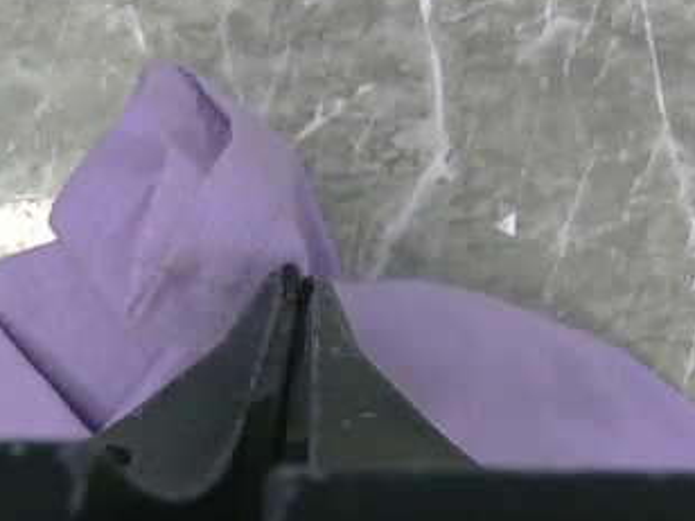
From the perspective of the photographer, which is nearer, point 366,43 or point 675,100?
point 366,43

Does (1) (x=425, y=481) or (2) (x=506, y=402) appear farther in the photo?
(2) (x=506, y=402)

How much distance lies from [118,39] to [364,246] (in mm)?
134

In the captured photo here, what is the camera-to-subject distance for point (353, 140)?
37.7cm

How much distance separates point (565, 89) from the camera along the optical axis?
0.399 metres

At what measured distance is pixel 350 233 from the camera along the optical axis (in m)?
0.377

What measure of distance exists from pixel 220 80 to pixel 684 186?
0.219 m

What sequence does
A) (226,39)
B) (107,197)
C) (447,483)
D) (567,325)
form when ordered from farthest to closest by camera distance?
(567,325) > (226,39) > (107,197) > (447,483)

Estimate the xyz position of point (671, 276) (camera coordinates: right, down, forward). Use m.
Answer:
(0.149, 0.007, 0.409)

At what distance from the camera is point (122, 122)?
334mm

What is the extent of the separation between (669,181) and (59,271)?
0.896 ft

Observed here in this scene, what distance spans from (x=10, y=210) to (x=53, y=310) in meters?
0.043

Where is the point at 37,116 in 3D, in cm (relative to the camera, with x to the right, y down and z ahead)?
(-12.5, -5.8, 34.9)

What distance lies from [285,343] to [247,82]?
270 millimetres

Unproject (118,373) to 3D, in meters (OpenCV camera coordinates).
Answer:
(-0.089, 0.044, 0.348)

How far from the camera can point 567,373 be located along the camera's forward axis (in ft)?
1.251

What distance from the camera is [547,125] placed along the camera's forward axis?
39.7cm

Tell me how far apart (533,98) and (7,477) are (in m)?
0.383

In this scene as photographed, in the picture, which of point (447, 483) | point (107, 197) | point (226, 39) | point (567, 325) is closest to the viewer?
point (447, 483)

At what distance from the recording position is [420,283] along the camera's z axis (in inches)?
14.63

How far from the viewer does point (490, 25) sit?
0.392 m

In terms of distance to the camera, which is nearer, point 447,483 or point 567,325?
point 447,483

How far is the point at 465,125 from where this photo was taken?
38.8 cm
